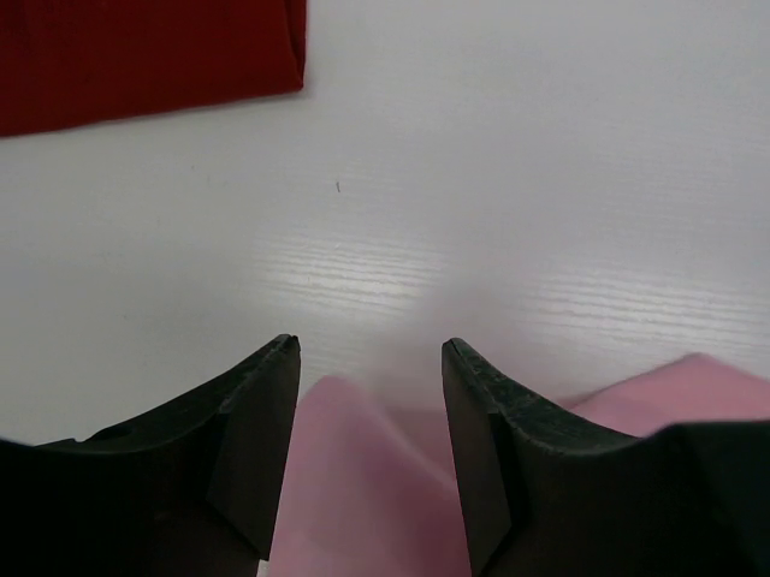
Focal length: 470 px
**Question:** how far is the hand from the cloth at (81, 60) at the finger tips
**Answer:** 271 mm

